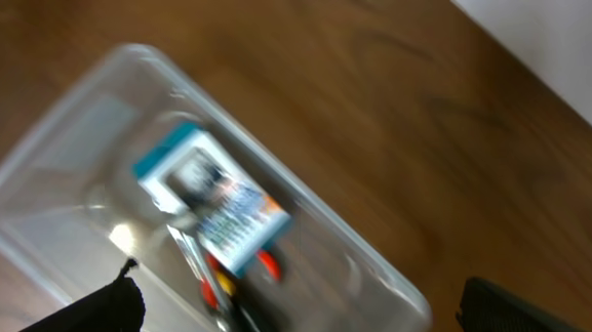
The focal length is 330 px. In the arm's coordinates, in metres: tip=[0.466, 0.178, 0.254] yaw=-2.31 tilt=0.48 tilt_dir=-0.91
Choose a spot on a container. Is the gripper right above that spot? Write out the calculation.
Container: at (68, 215)
Spot straight below the gripper: (278, 228)
Error right in the image ≈ -0.216 m
Error up in the image ≈ 0.009 m
Image right, in the arm's axes = (cos(yaw), sin(yaw)) = (cos(-2.31), sin(-2.31)) = (-0.674, -0.739)
Image up, in the arm's axes = (-sin(yaw), cos(yaw)) = (0.739, -0.674)
Move = error right * image right + error up * image up = -0.216 * (-0.674, -0.739) + 0.009 * (0.739, -0.674) = (0.152, 0.154) m
Goal = tip + move = (0.466, 0.178) + (0.152, 0.154) = (0.618, 0.332) m
Distance to move = sqrt(0.152^2 + 0.154^2) = 0.216 m
Lined up (within 0.02 m)? 0.216 >= 0.02, so no
